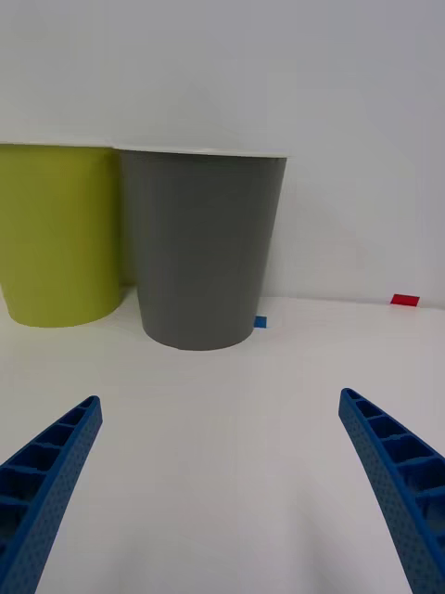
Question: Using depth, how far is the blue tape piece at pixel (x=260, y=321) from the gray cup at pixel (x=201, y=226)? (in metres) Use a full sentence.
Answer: The direct distance between the blue tape piece at pixel (x=260, y=321) and the gray cup at pixel (x=201, y=226) works out to 0.206 m.

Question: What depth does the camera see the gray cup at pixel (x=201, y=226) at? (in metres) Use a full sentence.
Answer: The gray cup at pixel (x=201, y=226) sits 0.379 m from the camera.

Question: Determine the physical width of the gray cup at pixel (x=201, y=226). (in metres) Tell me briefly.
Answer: The gray cup at pixel (x=201, y=226) measures 0.163 m across.

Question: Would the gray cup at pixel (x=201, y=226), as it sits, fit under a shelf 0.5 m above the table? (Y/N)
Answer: Y

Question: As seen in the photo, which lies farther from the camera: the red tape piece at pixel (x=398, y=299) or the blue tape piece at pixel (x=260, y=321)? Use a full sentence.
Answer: As for the red tape piece at pixel (x=398, y=299) and the blue tape piece at pixel (x=260, y=321), the farther away is the red tape piece.

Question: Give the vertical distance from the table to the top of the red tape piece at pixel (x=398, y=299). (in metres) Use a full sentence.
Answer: Measured up from the table, the highest point of the red tape piece at pixel (x=398, y=299) is at 0.015 m.

